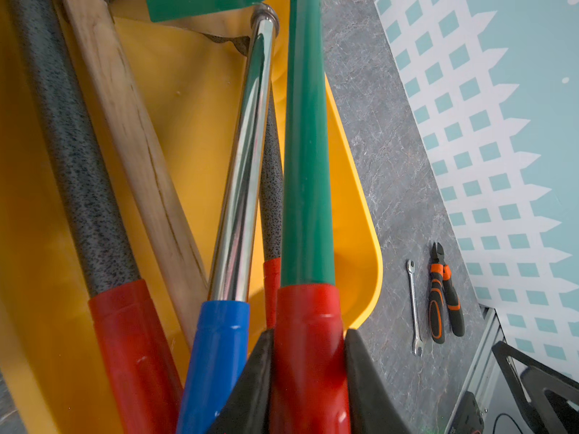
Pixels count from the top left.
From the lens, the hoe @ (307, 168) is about 10.3 cm away.
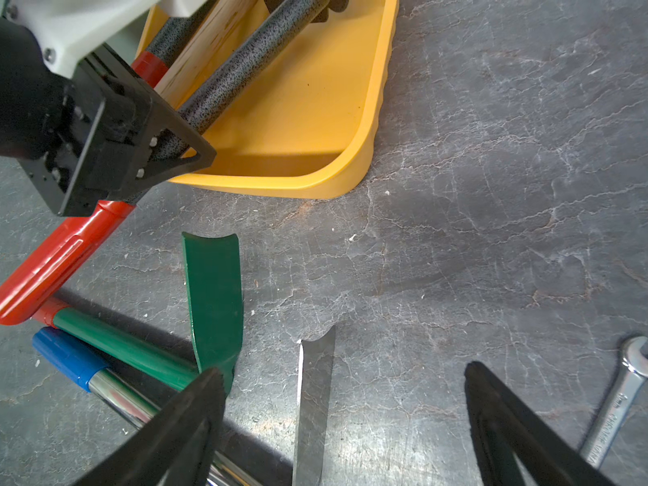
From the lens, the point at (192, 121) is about 21.5 cm away.
